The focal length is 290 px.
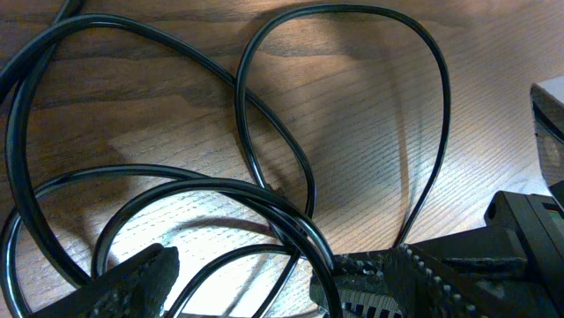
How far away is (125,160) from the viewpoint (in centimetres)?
11.1

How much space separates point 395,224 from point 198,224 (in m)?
0.14

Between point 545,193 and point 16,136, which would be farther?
point 545,193

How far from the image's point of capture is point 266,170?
0.14 meters

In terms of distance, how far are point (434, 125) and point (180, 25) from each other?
0.611ft

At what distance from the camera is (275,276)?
158 mm

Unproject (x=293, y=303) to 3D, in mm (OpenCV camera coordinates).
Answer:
(5, 84, 168)

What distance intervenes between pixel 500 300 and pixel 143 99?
12.5cm

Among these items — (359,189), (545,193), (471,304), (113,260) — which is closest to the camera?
(471,304)

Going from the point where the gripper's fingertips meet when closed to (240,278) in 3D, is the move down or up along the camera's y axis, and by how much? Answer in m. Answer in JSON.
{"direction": "down", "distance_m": 0.027}

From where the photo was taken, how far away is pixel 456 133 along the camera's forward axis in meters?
0.23

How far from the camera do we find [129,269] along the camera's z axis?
0.07 meters

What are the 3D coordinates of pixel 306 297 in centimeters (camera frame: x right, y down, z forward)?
(1.3, 8.3, 17.2)

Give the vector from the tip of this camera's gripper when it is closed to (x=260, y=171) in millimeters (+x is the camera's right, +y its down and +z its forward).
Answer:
(-10, -28, 41)

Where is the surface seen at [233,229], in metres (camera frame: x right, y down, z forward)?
(-0.024, 0.034, 0.140)

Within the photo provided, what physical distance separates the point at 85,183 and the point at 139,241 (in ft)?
0.10

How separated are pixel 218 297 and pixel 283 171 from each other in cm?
7.0

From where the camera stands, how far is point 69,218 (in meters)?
0.10

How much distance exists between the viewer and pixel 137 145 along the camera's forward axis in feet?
0.37

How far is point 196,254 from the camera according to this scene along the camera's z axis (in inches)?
5.20

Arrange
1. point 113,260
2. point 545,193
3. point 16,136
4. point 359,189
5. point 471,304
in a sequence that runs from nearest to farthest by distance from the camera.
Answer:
1. point 471,304
2. point 16,136
3. point 113,260
4. point 359,189
5. point 545,193

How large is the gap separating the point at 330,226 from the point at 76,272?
0.12 metres

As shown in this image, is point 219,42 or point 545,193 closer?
point 219,42

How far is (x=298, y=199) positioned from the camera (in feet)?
0.52

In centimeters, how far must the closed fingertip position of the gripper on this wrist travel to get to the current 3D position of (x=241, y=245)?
5.3

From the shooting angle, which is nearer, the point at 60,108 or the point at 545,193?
the point at 60,108

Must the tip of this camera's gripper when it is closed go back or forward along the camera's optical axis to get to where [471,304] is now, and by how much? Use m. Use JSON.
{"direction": "back", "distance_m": 0.035}
